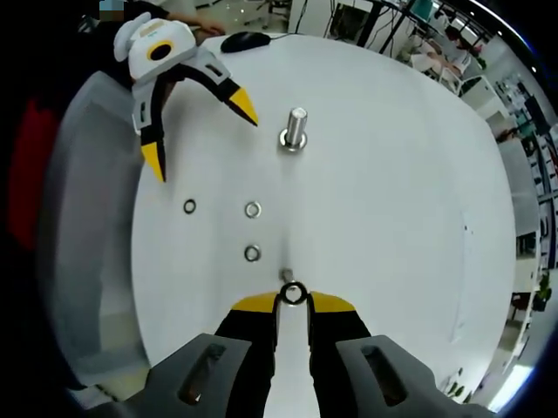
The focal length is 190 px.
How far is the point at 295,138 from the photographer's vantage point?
0.670 ft

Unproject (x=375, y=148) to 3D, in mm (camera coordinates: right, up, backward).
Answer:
(138, 97, -247)

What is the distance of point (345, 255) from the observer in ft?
0.703

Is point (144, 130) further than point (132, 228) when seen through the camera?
No

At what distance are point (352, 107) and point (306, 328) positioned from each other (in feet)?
1.104

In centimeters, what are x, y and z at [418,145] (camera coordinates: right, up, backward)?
(24.8, 12.3, -26.0)

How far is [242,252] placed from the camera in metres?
0.206

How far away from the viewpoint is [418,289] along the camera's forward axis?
213mm

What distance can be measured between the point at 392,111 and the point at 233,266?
1.226ft

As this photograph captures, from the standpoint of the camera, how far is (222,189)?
21.7 cm

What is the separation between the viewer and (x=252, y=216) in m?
0.214

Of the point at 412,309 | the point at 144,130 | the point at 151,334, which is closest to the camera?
the point at 144,130

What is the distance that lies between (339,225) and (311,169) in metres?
0.080

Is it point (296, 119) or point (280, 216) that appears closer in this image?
point (296, 119)

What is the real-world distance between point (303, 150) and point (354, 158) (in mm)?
73

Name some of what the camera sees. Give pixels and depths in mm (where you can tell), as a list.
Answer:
- large bolt [296, 128]: 185 mm
- small washer [294, 295]

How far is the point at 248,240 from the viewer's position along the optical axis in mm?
209

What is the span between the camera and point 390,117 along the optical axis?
0.867 ft
